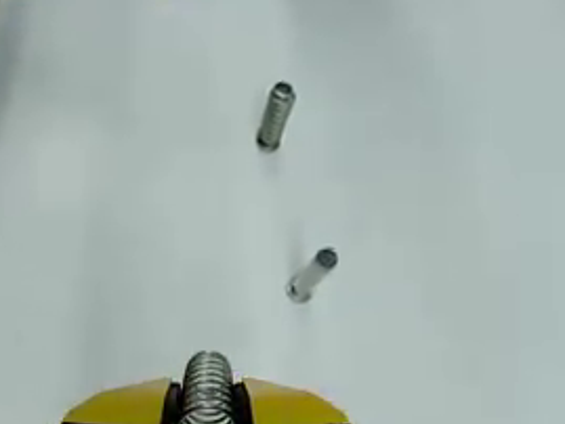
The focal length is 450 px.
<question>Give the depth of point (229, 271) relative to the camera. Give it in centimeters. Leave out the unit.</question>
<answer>26.1</answer>
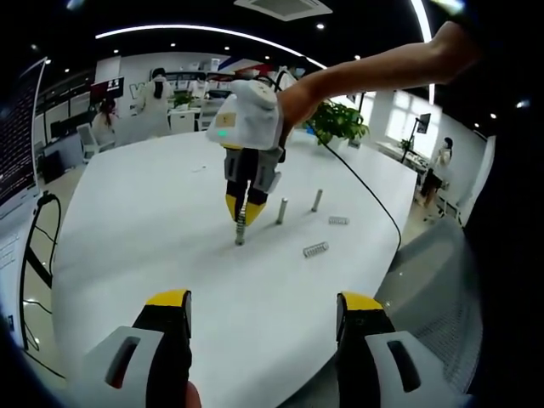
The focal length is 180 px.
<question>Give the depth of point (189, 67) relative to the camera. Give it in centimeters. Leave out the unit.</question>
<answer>371.7</answer>
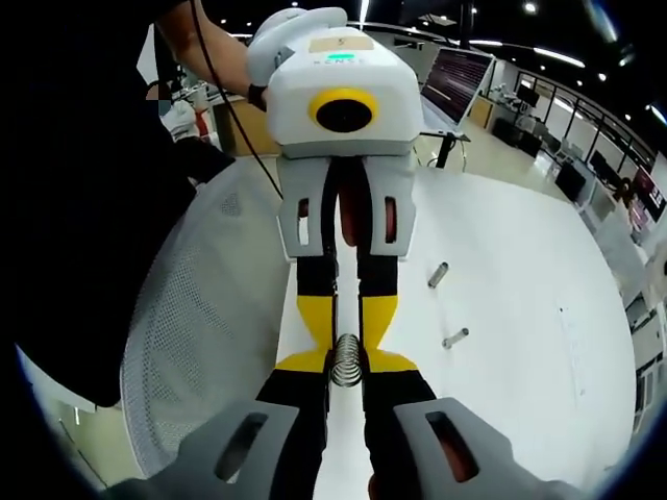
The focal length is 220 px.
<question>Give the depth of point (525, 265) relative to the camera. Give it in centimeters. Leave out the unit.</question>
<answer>37.4</answer>
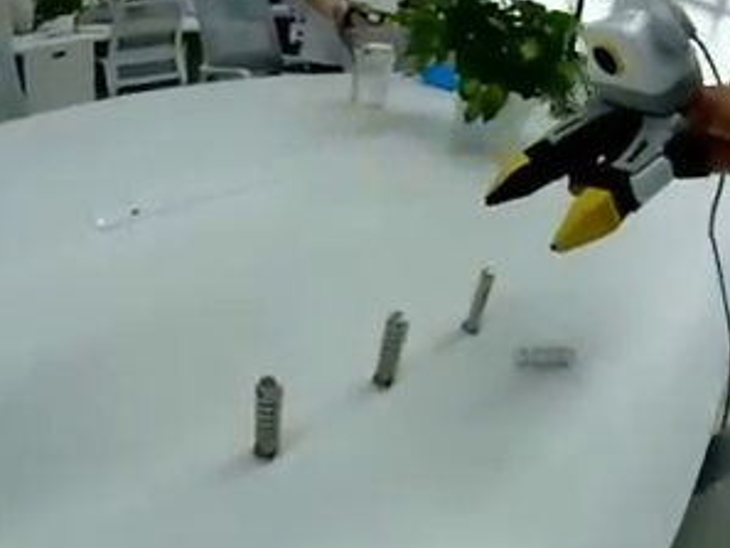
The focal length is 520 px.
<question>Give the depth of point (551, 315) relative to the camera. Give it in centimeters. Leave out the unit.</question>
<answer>47.8</answer>
